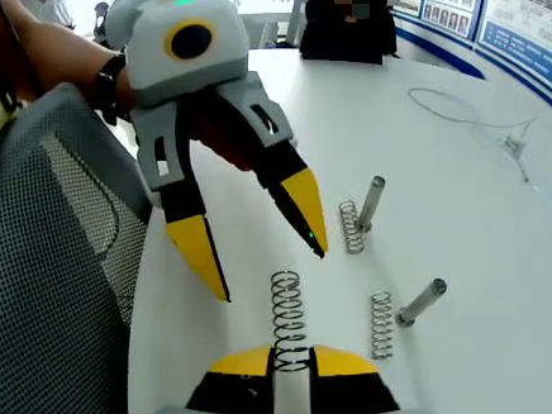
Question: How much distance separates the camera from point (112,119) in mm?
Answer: 213

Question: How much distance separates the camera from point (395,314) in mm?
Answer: 182

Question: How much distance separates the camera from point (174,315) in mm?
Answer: 186

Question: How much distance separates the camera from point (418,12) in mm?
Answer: 2483

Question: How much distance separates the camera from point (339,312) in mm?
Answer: 187

